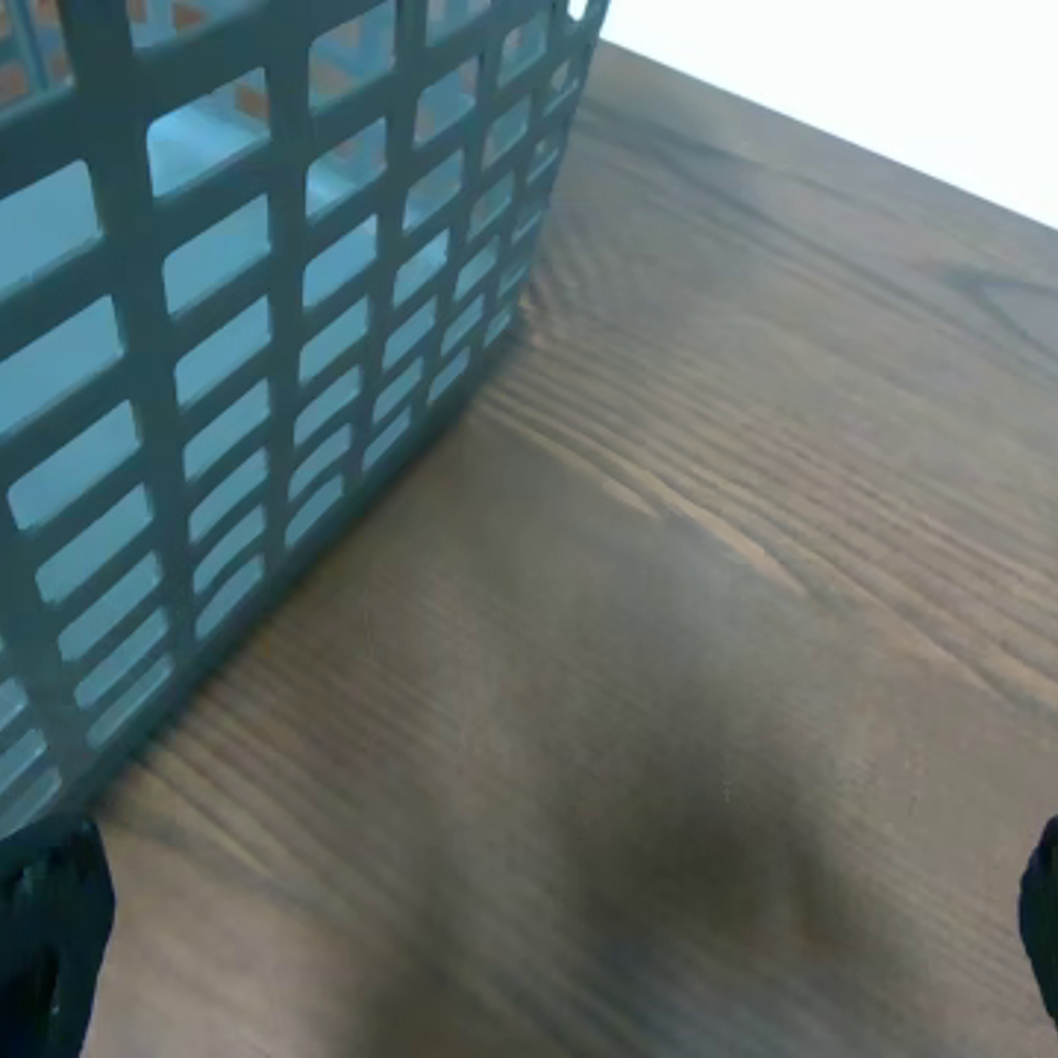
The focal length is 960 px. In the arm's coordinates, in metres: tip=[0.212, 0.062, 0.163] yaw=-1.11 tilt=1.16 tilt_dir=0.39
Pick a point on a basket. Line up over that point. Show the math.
Basket: at (72, 260)
Where the gripper would land: below the picture
Error right in the picture ≈ -0.069 m
Error up in the picture ≈ 0.078 m
Picture right, in the arm's axes = (cos(yaw), sin(yaw)) = (cos(-1.11), sin(-1.11)) = (0.445, -0.896)
Picture up, in the arm's axes = (-sin(yaw), cos(yaw)) = (0.896, 0.445)
Move = error right * picture right + error up * picture up = -0.069 * (0.445, -0.896) + 0.078 * (0.896, 0.445) = (0.039, 0.097) m
Target = tip + move = (0.212, 0.062) + (0.039, 0.097) = (0.251, 0.159) m
Length of the move = sqrt(0.039^2 + 0.097^2) = 0.105 m
Lined up before the move (within 0.02 m)? 0.105 >= 0.02, so no
